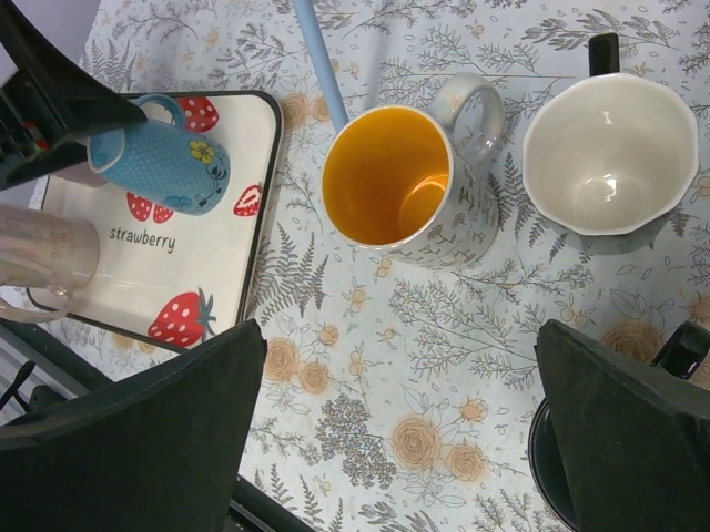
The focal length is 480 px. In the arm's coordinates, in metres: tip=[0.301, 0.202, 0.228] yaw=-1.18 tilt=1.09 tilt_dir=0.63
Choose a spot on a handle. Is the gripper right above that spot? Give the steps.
Handle: at (467, 85)
Spot straight below the gripper: (529, 341)
Offset right in the picture ≈ -0.009 m
Offset up in the picture ≈ 0.146 m
Picture right, in the arm's axes = (cos(yaw), sin(yaw)) = (cos(-1.18), sin(-1.18)) = (0.381, -0.925)
Picture up, in the arm's axes = (-sin(yaw), cos(yaw)) = (0.925, 0.381)
Move = offset right × picture right + offset up × picture up = -0.009 × (0.381, -0.925) + 0.146 × (0.925, 0.381) = (0.132, 0.064) m
New position = tip + move = (0.301, 0.202) + (0.132, 0.064) = (0.433, 0.266) m
Length of the move = √(0.132² + 0.064²) = 0.147 m
Lined up (within 0.02 m)? 0.147 ≥ 0.02, so no
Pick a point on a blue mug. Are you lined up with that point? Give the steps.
Blue mug: at (153, 157)
Spot straight below the gripper: (529, 341)
Offset right in the picture ≈ -0.300 m
Offset up in the picture ≈ 0.159 m
Picture right, in the arm's axes = (cos(yaw), sin(yaw)) = (cos(-1.18), sin(-1.18)) = (0.381, -0.925)
Picture up, in the arm's axes = (-sin(yaw), cos(yaw)) = (0.925, 0.381)
Move = offset right × picture right + offset up × picture up = -0.300 × (0.381, -0.925) + 0.159 × (0.925, 0.381) = (0.033, 0.338) m
New position = tip + move = (0.301, 0.202) + (0.033, 0.338) = (0.334, 0.540) m
Length of the move = √(0.033² + 0.338²) = 0.340 m
Lined up (within 0.02 m)? 0.340 ≥ 0.02, so no
